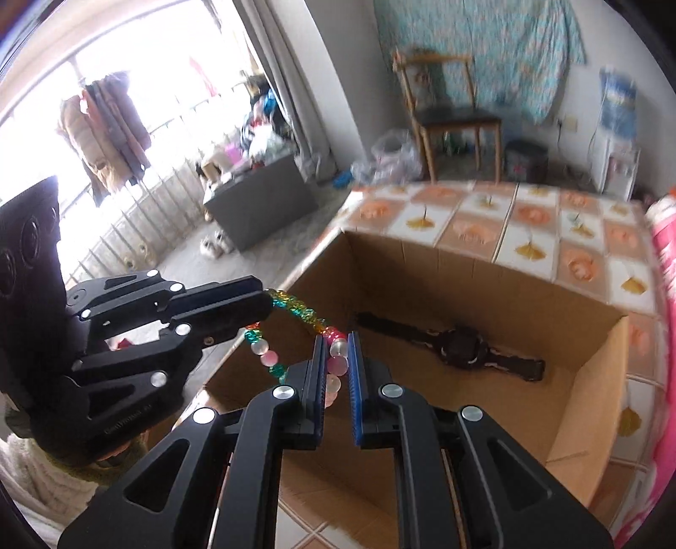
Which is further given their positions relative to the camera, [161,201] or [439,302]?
[161,201]

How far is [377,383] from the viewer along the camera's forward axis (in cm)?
9.2

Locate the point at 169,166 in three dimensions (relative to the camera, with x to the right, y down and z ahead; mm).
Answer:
(-1458, -997, 1789)

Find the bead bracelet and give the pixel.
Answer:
[297,311]

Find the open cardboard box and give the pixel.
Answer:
(591, 380)

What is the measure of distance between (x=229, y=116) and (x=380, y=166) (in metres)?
1.68

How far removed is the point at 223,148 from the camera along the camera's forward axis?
59.97 inches

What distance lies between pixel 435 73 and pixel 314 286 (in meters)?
1.73

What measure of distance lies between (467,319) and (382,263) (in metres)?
0.12

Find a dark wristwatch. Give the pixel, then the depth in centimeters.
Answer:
(458, 348), 25.3 centimeters

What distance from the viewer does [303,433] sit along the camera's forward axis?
70 mm

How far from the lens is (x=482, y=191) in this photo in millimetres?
450

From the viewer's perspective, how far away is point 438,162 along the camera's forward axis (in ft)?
4.80

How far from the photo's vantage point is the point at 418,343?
286 mm

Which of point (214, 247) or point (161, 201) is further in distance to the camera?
point (161, 201)

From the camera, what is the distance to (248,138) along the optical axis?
1.40 m

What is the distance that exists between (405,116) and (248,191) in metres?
1.22

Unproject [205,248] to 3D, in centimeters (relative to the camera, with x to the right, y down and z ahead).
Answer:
(-88.0, -21.3, 160.0)

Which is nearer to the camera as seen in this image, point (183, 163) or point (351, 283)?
point (351, 283)

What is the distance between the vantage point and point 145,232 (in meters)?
1.82
